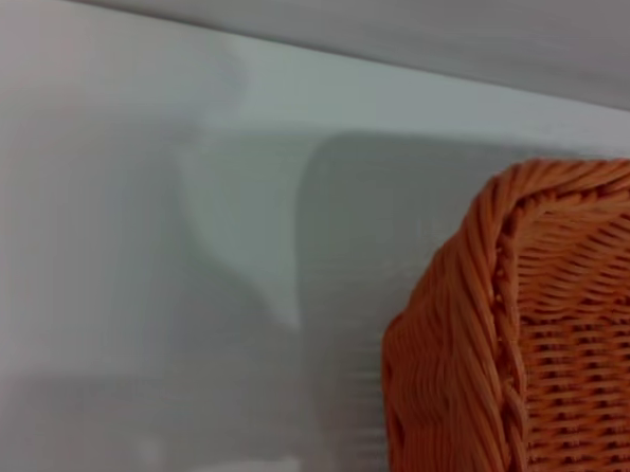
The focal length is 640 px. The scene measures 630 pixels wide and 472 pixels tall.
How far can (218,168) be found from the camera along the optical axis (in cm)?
24.8

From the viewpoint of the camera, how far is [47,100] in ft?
0.746

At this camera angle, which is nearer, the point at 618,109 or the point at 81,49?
the point at 81,49

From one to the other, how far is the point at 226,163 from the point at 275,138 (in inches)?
0.96

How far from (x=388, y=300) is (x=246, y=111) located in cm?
9.6

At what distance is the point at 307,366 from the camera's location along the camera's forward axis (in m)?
0.246

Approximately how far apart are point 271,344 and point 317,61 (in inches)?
4.76

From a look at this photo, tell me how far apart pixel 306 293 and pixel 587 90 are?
0.588 ft

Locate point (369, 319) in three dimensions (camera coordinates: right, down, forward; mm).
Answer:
(22, 34, 261)

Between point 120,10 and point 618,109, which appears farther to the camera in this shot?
point 618,109

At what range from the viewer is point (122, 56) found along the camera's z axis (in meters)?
0.242

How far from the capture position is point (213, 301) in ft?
0.777

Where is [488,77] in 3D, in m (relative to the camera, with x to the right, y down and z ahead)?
(0.081, -0.074, 0.306)

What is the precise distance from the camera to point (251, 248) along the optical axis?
247 mm

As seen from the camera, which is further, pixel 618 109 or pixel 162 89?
pixel 618 109

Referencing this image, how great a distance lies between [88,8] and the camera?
0.786ft

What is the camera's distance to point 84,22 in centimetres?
23.8

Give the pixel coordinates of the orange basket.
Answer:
(541, 334)
